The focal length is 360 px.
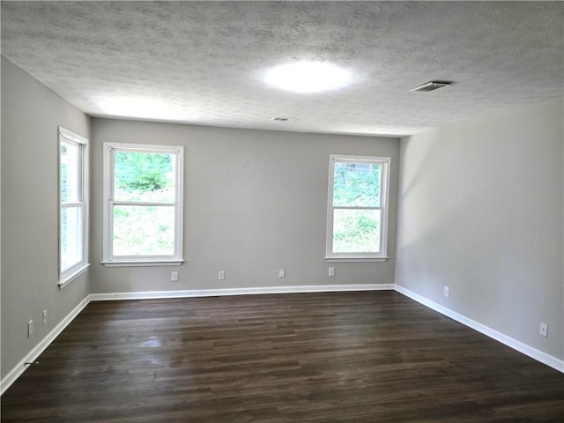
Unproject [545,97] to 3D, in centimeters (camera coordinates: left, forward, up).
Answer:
(-220, 300, 95)

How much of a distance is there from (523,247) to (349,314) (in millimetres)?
1958

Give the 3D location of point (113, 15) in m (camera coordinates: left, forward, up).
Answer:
(0.82, 1.76, 0.96)

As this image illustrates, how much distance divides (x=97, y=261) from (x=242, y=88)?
3.05 m

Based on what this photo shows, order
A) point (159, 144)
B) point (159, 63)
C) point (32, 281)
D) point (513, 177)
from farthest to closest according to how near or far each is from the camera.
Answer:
point (159, 144), point (513, 177), point (32, 281), point (159, 63)

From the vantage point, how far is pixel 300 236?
518 cm

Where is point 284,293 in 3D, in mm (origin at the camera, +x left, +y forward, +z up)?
(-31, 5121, -1174)

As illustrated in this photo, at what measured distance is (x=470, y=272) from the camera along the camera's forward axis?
4004 mm

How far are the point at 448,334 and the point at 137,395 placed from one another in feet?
9.90

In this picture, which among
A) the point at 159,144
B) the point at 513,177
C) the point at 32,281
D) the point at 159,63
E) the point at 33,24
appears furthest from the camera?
the point at 159,144

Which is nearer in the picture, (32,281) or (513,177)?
(32,281)

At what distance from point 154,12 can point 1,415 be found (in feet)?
8.27

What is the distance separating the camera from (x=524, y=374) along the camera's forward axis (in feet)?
9.64

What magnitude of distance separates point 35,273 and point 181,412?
1686 mm

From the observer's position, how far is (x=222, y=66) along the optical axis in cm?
244

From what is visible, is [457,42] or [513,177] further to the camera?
[513,177]

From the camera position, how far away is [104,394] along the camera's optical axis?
2.49 metres

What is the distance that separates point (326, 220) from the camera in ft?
17.2

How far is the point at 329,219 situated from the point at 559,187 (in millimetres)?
2791

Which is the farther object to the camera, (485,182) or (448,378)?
(485,182)

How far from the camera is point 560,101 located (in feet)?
9.82

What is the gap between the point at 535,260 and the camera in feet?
10.6

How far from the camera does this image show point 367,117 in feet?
13.1
